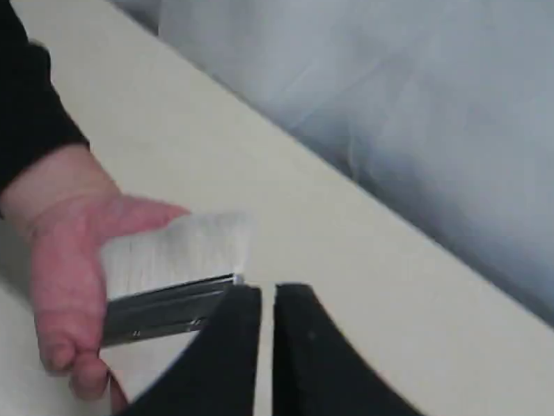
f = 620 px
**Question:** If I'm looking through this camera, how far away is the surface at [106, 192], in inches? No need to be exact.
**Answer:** 14 inches

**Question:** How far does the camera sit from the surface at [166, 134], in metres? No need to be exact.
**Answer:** 0.65 metres

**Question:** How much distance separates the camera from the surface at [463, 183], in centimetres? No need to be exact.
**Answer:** 61 centimetres

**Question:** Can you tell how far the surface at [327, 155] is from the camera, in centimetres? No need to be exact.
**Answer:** 70 centimetres

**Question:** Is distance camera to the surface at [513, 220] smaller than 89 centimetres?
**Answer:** yep

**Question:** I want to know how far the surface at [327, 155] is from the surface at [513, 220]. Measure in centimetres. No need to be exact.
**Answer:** 21 centimetres

